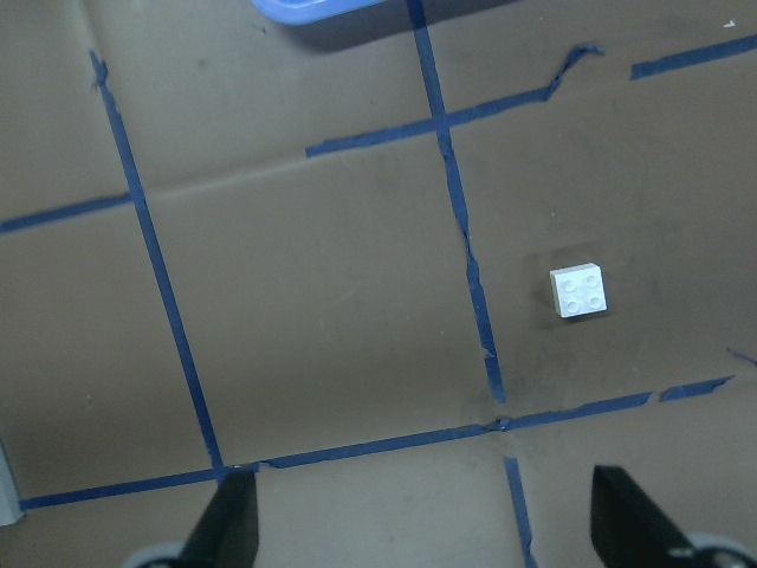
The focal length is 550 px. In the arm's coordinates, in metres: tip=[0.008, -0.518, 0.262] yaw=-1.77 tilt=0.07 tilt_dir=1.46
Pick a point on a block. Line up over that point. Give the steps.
Block: at (576, 284)
Where the gripper would land: (421, 317)
Offset right in the image ~ 0.110 m
Offset up in the image ~ 0.026 m
Image right, in the arm's axes = (cos(yaw), sin(yaw)) = (cos(-1.77), sin(-1.77)) = (-0.198, -0.980)
Image up, in the arm's axes = (-sin(yaw), cos(yaw)) = (0.980, -0.198)
Move = offset right * image right + offset up * image up = 0.110 * (-0.198, -0.980) + 0.026 * (0.980, -0.198) = (0.004, -0.113) m
New position = tip + move = (0.008, -0.518) + (0.004, -0.113) = (0.012, -0.631) m
Distance to move = sqrt(0.004**2 + (-0.113)**2) = 0.113 m
Lined up to begin with (within 0.02 m)? 0.113 >= 0.02, so no
